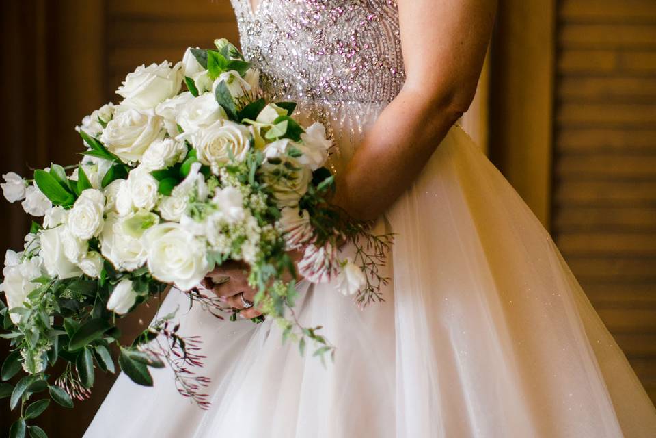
How broad is the white rose located at (175, 255)?
(A) 0.3 ft
(B) 0.1 ft
(C) 0.2 ft
=> (A)
What's the camera's distance to the white rose located at (175, 255)?
(A) 3.9 ft
(B) 7.0 ft
=> (A)
